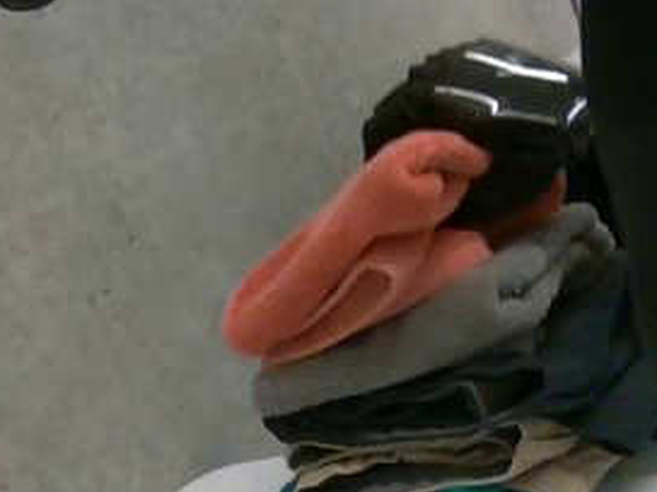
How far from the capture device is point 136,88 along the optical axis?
1048mm

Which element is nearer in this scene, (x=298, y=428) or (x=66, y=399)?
(x=298, y=428)

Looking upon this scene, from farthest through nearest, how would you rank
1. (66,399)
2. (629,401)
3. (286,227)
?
1. (286,227)
2. (66,399)
3. (629,401)

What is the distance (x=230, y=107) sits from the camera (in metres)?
1.20

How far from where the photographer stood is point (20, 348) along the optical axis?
807 mm

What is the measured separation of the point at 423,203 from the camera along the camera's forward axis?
531 mm

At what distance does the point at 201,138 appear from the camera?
1122 millimetres

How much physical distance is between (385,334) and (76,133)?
1.607 ft

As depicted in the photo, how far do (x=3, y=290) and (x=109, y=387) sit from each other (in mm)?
144

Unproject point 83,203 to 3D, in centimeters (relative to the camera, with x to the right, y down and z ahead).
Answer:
(-24.3, -4.2, 92.7)

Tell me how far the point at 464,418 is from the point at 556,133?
0.550ft

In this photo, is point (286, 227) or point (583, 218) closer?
point (583, 218)

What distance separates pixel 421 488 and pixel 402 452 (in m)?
0.03

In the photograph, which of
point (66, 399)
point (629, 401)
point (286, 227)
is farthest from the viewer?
point (286, 227)

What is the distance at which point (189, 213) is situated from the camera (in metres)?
1.06

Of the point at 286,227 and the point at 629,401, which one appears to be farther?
the point at 286,227

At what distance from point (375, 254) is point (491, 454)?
13.7cm

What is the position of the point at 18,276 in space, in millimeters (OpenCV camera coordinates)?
(-279, 27, 830)

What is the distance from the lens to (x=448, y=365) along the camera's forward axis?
1.883ft

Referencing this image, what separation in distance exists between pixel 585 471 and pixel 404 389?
11.4cm

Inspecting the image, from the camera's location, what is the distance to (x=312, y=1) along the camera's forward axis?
57.11 inches

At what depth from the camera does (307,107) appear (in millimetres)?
1353

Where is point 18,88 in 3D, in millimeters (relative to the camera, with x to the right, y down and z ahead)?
(-297, -152, 895)
